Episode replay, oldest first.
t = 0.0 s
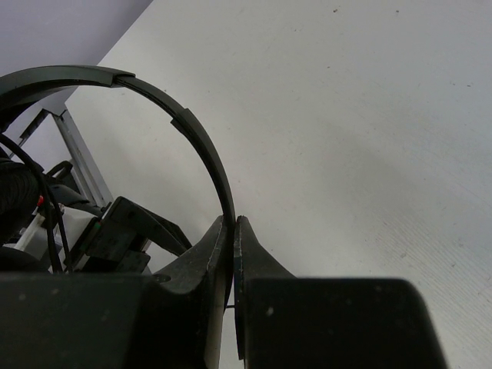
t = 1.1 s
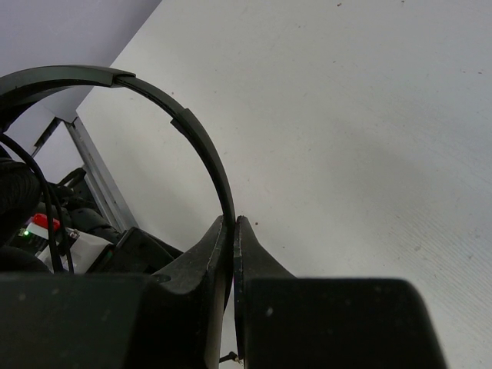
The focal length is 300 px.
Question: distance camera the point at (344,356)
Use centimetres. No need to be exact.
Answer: ~3 cm.

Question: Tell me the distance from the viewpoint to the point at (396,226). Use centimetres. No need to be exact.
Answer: ~34 cm.

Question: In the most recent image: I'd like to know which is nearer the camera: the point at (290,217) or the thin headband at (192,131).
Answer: The thin headband at (192,131).

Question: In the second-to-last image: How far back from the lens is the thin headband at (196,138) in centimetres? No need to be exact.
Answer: ~12 cm.

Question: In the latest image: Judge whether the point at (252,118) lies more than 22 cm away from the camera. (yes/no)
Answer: Yes.

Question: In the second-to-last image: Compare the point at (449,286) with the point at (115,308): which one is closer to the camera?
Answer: The point at (115,308).

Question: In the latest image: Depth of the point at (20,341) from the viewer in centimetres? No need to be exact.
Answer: ~3 cm.

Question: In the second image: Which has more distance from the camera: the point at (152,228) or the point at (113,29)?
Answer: The point at (113,29).

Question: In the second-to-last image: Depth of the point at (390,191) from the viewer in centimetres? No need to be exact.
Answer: ~36 cm.

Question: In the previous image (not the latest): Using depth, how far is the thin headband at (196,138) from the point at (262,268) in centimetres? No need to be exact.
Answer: ~6 cm.

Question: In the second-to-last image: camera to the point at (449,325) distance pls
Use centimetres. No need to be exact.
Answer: ~30 cm.

